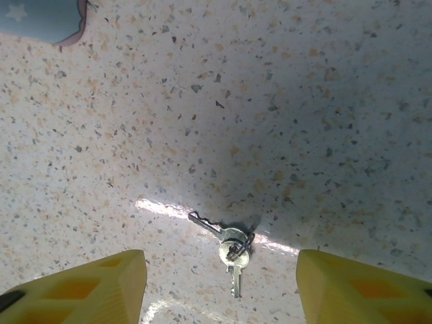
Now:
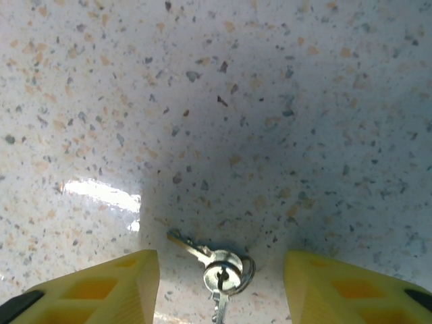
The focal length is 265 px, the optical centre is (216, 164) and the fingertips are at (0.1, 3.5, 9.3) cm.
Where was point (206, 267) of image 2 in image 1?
[220, 243]
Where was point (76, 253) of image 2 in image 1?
[125, 234]
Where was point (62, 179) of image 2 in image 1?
[112, 175]
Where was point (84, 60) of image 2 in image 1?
[121, 87]
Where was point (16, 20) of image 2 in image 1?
[80, 66]
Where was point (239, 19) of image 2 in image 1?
[225, 40]
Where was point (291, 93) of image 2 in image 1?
[273, 91]
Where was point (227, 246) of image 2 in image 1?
[236, 224]
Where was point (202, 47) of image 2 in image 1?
[201, 65]
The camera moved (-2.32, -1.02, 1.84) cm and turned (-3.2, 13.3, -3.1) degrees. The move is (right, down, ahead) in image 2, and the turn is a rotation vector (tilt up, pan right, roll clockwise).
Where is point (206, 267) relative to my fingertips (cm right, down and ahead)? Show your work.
Same point in image 1: (220, 243)
Lens distortion: small
Without the rotation = (220, 243) rotated by (3.2, -13.3, 3.1) degrees = (154, 227)
Parallax in x = 154 − 206 = -52 px
Pixels from centre = 154 − 216 = -62 px
Depth = (focal length × move right − pixels from centre × move ahead) ÷ parallax = (265 × (-2.32) − (-62) × 1.84) ÷ (-52) = (-614.8 − (-114.08)) ÷ (-52) = -500.72 ÷ (-52) = 9.6 cm
Right of the camera = (x − centre x) × depth ÷ focal length = (206 − 216) × 9.6 ÷ 265 = -0.4 cm
Down from the camera = (y − centre y) × depth ÷ focal length = (267 − 164) × 9.6 ÷ 265 = 3.7 cm
Offset = (right, down, depth) − fingertips = (-0.4, 3.7, 9.6) − (0.1, 3.5, 9.3) = (-0.5, 0.2, 0.3) cm
Between the fingers? yes
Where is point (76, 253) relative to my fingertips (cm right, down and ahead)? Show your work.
Same point in image 1: (125, 234)
Lens distortion: small
Without the rotation = (125, 234) rotated by (3.2, -13.3, 3.1) degrees = (47, 218)
Parallax in y = 218 − 253 = -35 px
Pixels from centre = 218 − 164 = 54 px
Depth = (focal length × move down − pixels from centre × move ahead) ÷ parallax = (265 × (-1.02) − 54 × 1.84) ÷ (-35) = (-270.3 − 99.36) ÷ (-35) = -369.66 ÷ (-35) = 10.6 cm
Right of the camera = (x − centre x) × depth ÷ focal length = (76 − 216) × 10.6 ÷ 265 = -5.6 cm
Down from the camera = (y − centre y) × depth ÷ focal length = (253 − 164) × 10.6 ÷ 265 = 3.6 cm
Offset = (right, down, depth) − fingertips = (-5.6, 3.6, 10.6) − (0.1, 3.5, 9.3) = (-5.7, 0.1, 1.3) cm
Between the fingers? no
